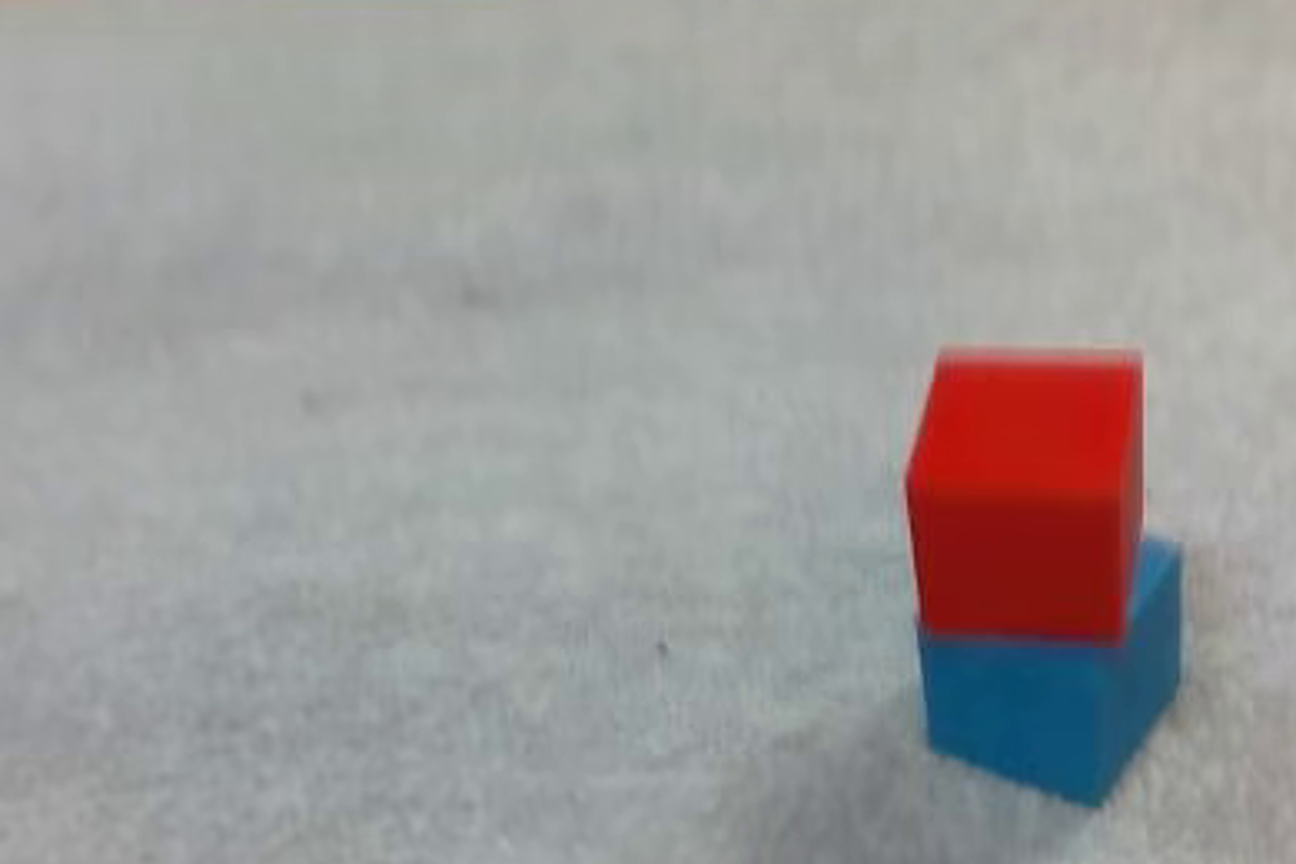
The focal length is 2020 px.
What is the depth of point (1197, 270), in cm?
52.3
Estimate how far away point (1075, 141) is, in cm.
57.1
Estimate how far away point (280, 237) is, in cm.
58.0
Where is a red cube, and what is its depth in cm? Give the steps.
Location: (1028, 450)
Endpoints: (1025, 353), (1025, 636)
Span in the image = 636 − 353 = 283 px
Actual span ≈ 5.3 cm
Distance = focal length × actual span / span in the image = 2020 × 5.3 / 283 = 37.8 cm
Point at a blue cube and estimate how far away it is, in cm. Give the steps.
Location: (1048, 716)
Endpoints: (922, 672), (1178, 672)
Span in the image = 1178 − 922 = 256 px
Actual span ≈ 5.4 cm
Distance = focal length × actual span / span in the image = 2020 × 5.4 / 256 = 42.6 cm
